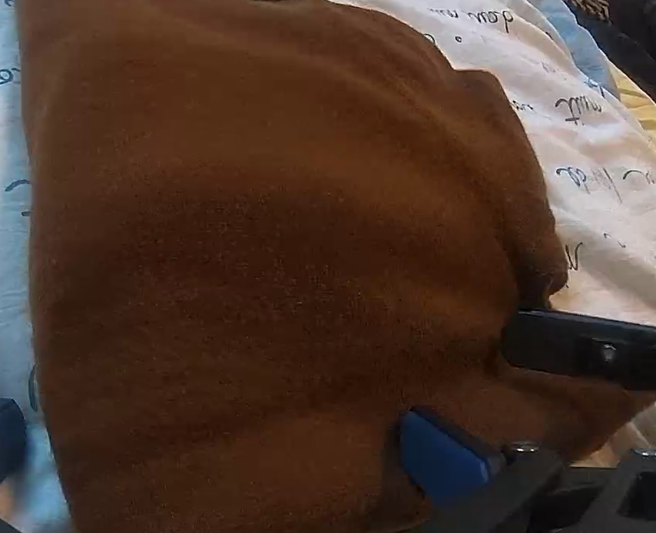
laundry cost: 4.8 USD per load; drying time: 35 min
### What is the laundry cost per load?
4.8 USD

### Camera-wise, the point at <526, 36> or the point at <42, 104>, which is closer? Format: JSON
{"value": "point at <42, 104>"}

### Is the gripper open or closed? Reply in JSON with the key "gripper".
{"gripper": "open"}

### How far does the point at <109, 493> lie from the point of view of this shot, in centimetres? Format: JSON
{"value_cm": 11.0}

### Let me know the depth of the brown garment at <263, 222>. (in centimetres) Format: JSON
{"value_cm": 14.6}

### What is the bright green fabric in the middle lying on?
The fabric is brown, not green; it's on bedding.

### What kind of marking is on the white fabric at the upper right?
It has dark, handwriting-style lettering printed on it.

